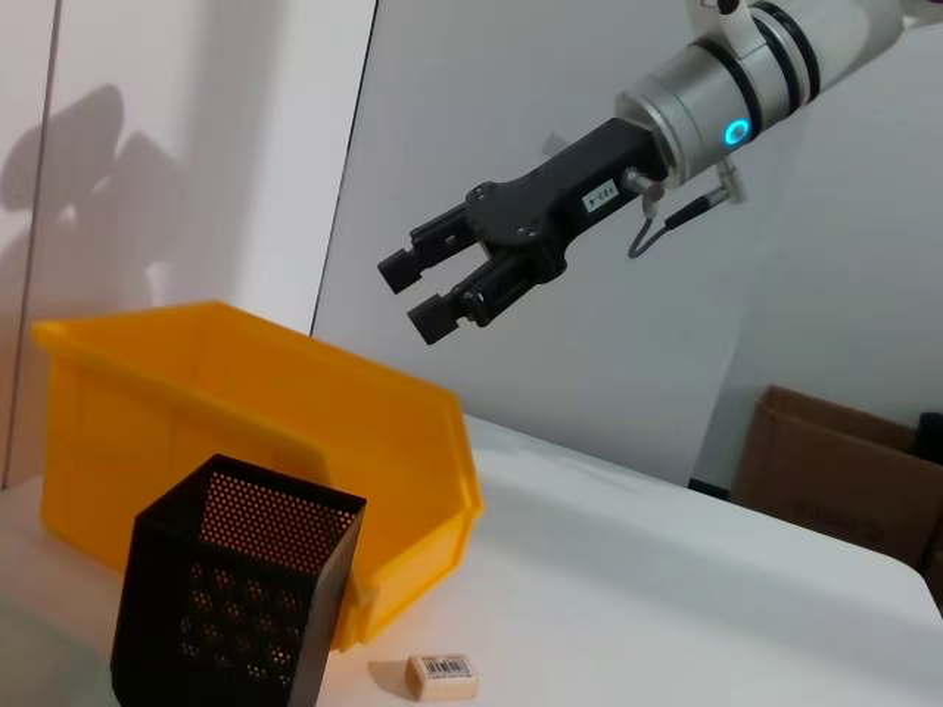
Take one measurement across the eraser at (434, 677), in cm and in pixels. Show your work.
Real size ~ 3.6 cm
Edge pixels: (405, 677), (478, 677)
Apparent size = 478 - 405 = 73 px
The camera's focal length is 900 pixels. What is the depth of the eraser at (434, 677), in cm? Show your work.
Distance from the camera = focal length * real size / apparent size = 900 * 3.6 / 73 = 44.4 cm
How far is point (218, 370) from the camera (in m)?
0.575
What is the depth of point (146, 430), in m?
0.445
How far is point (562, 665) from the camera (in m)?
0.500
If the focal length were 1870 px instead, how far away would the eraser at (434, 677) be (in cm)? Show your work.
Distance from the camera = focal length * real size / apparent size = 1870 * 3.6 / 73 = 92.2 cm
